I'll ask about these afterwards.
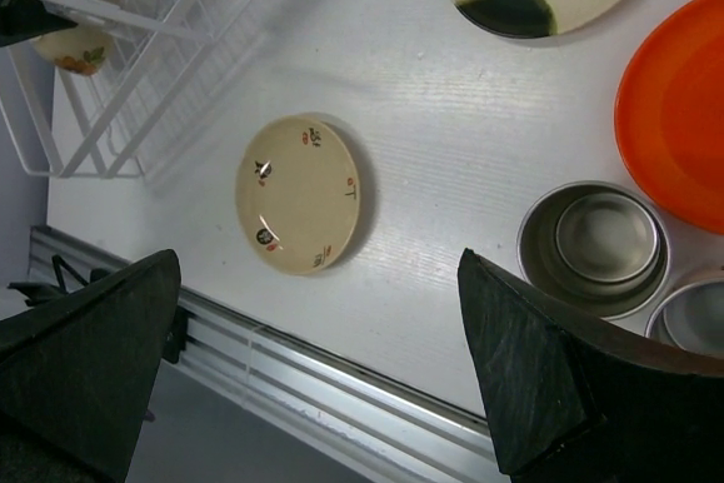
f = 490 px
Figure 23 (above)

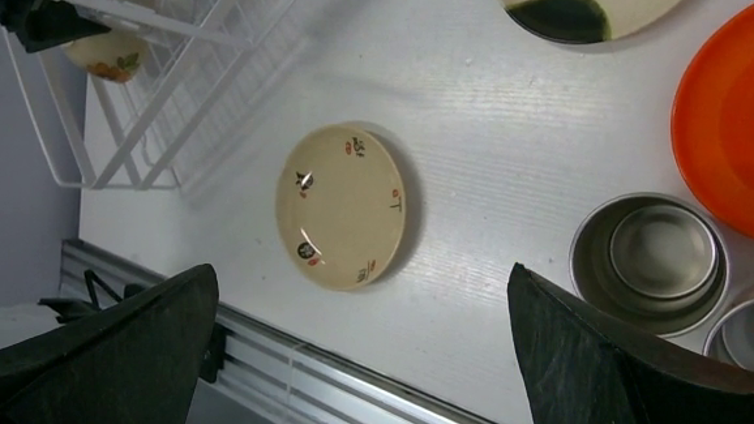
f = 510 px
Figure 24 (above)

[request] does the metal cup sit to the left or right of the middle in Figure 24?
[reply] right
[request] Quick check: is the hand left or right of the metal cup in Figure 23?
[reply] left
